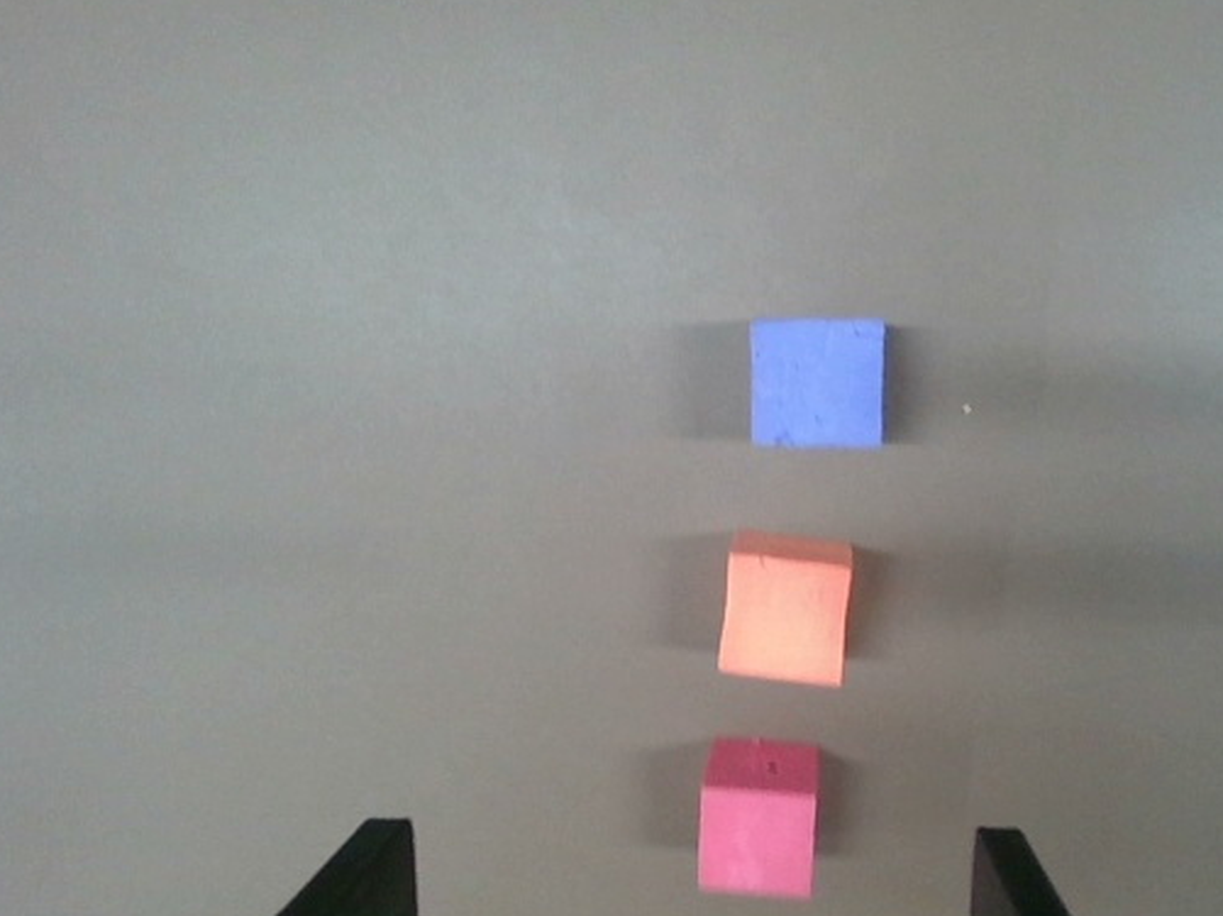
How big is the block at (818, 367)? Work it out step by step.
Physical span ≈ 6.0 cm
Endpoints: (818, 318), (818, 448)
Span in pixels = 448 - 318 = 130 px
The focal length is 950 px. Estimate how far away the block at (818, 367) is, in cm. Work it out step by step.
Distance = focal length * physical span / span in pixels = 950 * 6.0 / 130 = 43.8 cm
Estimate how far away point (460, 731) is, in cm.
55.4
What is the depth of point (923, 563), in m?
0.517
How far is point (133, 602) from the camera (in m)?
0.548
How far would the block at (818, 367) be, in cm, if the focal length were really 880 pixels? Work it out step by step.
Distance = focal length * physical span / span in pixels = 880 * 6.0 / 130 = 40.6 cm
